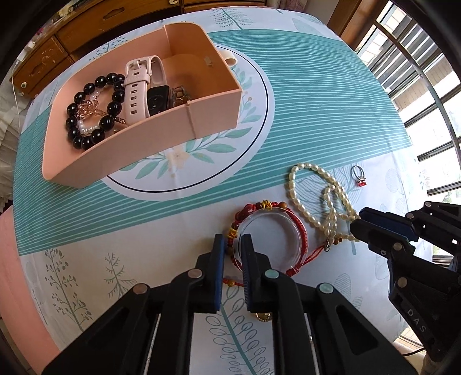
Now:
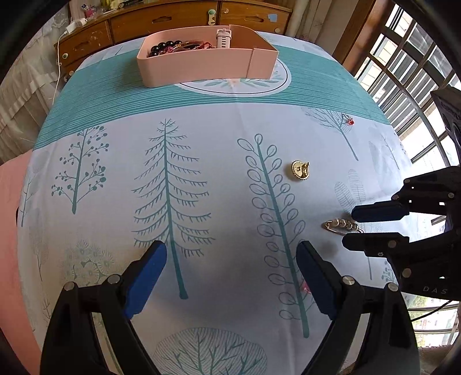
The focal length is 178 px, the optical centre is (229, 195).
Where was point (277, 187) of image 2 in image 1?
[238, 327]
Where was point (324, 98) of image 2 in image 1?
[327, 140]
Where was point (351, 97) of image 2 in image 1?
[365, 115]
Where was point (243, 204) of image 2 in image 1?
[206, 343]
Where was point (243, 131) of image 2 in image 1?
hidden
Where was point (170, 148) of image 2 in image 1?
hidden
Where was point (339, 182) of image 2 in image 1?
hidden
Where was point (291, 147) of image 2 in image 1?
hidden
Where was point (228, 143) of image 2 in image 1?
hidden
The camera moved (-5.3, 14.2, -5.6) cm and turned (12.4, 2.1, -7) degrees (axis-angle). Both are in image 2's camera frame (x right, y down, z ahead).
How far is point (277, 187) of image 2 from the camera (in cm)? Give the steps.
Same point in image 1: (238, 327)
Lens distortion: too large to triangulate
Estimated depth ≈ 14.9 cm
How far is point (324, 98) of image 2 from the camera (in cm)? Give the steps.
Same point in image 1: (327, 140)
Lens distortion: too large to triangulate
Estimated depth ≈ 21.5 cm
